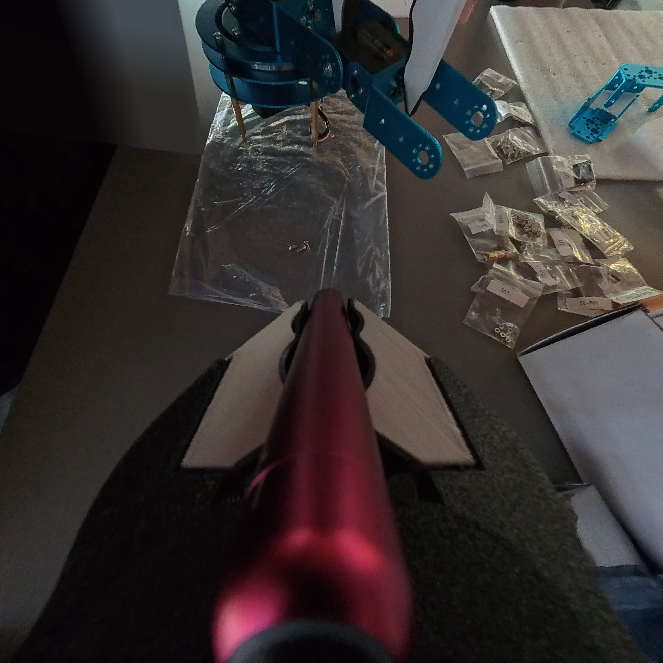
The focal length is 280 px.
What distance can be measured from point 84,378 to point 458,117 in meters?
0.312

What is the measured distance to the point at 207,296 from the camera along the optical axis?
8.47 inches

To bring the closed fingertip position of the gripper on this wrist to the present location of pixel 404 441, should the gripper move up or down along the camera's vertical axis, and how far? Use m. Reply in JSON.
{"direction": "down", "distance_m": 0.042}

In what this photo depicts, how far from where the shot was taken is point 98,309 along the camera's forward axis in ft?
0.685

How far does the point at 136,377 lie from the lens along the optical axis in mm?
192

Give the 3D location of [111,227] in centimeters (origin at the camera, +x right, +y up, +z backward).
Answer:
(-18.7, 8.9, -23.6)

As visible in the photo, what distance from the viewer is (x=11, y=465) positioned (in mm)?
170

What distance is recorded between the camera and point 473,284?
0.748 ft

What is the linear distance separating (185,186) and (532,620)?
12.60 inches

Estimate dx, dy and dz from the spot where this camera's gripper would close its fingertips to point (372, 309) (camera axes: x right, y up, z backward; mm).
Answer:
(33, 2, -64)

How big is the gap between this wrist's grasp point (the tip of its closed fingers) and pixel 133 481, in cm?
11.2

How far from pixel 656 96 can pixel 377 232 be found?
15.11 inches

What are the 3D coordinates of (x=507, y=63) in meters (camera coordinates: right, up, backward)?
(0.215, 0.327, -0.339)

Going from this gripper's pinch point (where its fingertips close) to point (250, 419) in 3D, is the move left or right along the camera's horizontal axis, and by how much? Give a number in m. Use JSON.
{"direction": "left", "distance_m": 0.021}

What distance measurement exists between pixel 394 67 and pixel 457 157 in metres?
0.137

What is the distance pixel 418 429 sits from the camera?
7.1 cm

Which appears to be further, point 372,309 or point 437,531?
point 372,309

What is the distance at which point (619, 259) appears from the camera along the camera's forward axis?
0.238 m

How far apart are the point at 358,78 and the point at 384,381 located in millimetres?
197

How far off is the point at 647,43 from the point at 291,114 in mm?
473

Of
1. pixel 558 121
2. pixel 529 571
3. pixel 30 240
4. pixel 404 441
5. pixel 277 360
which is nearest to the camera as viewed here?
pixel 529 571

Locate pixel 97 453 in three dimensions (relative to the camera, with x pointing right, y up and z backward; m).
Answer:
(-0.147, -0.077, -0.174)

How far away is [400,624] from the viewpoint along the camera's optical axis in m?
0.039

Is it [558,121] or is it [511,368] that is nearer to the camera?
[511,368]

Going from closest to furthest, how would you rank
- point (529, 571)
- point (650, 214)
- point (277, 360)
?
1. point (529, 571)
2. point (277, 360)
3. point (650, 214)

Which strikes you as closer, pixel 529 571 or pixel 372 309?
pixel 529 571

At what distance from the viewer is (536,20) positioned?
1.204 feet
